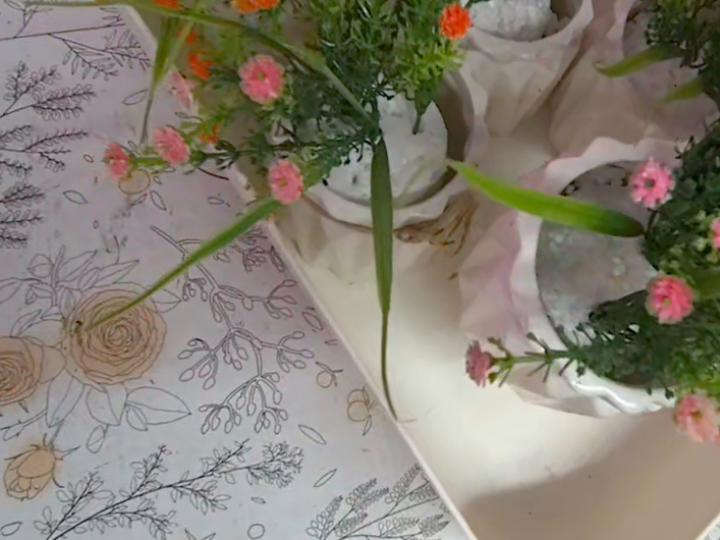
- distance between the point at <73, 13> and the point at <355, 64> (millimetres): 182
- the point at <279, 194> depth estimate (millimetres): 200
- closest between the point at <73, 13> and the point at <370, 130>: point at <370, 130>
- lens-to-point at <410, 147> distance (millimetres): 272
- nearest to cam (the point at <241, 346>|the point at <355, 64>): point at <355, 64>
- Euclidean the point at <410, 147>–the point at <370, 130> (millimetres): 26
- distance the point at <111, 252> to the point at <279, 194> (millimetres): 157
